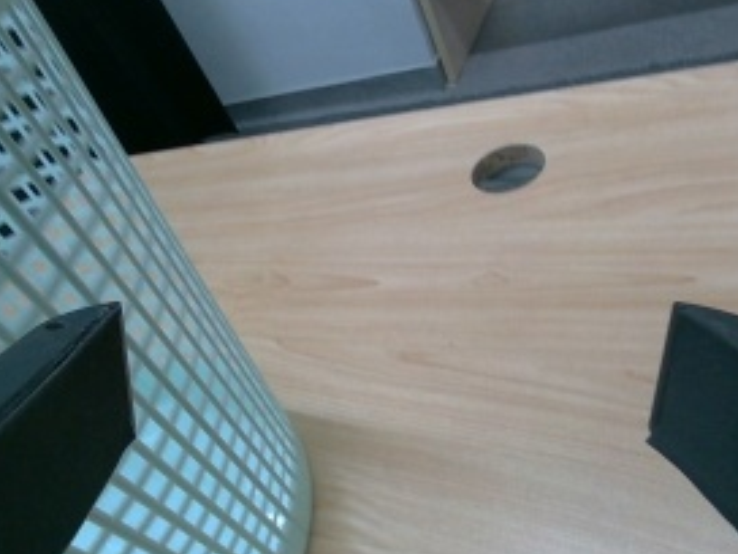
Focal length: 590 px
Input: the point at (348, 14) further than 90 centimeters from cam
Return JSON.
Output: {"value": true}
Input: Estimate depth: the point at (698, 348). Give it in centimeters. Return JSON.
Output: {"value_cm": 8.8}
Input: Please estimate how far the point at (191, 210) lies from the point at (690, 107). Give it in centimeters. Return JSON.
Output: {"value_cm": 40.1}
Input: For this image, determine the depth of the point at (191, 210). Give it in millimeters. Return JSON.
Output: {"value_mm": 538}
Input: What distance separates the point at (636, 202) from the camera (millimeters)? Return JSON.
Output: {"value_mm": 341}
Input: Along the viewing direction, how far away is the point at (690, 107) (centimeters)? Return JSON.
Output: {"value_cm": 37.7}
